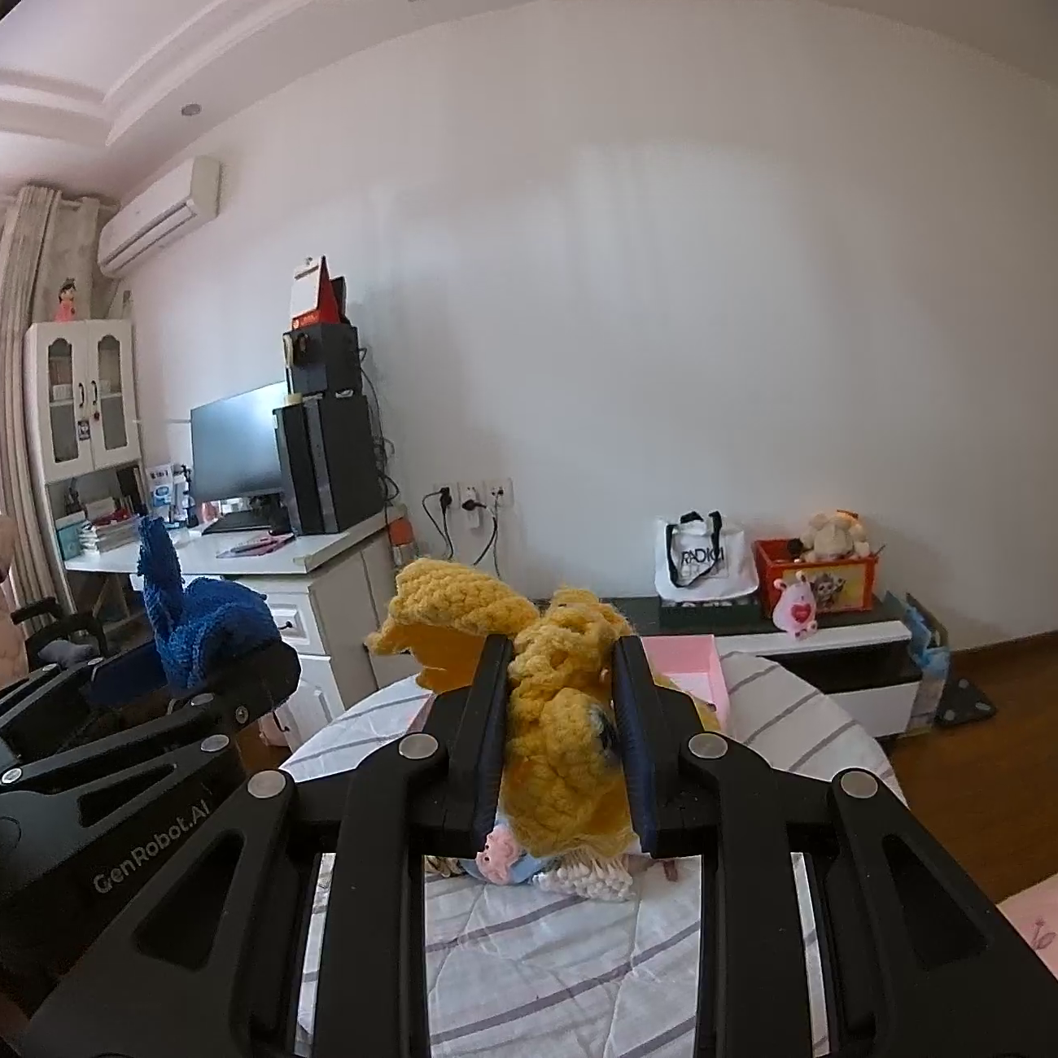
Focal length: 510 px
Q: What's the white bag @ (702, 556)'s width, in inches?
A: approx. 10.8 in
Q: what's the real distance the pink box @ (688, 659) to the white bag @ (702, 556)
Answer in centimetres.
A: approx. 87.4 cm
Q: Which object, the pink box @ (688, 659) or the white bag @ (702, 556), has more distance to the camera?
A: the white bag
